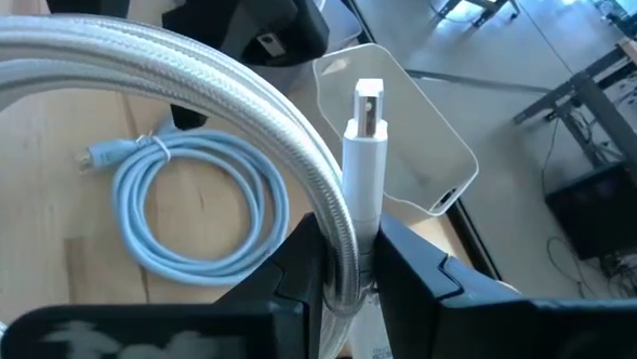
How far into the scene is the surface at (221, 282), counting from the camera (cm)?
Answer: 27.0
Camera distance of the surface at (549, 257) (cm)?
Answer: 207.4
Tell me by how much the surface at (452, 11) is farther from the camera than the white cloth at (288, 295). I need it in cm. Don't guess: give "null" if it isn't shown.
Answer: null
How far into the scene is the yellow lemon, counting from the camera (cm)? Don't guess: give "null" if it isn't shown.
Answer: null
